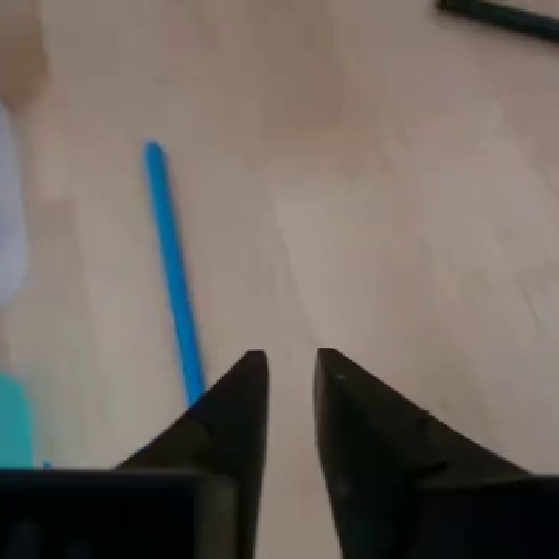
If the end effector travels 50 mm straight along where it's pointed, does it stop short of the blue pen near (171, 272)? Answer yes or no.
Yes
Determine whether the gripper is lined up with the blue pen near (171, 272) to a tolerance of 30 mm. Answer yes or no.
No
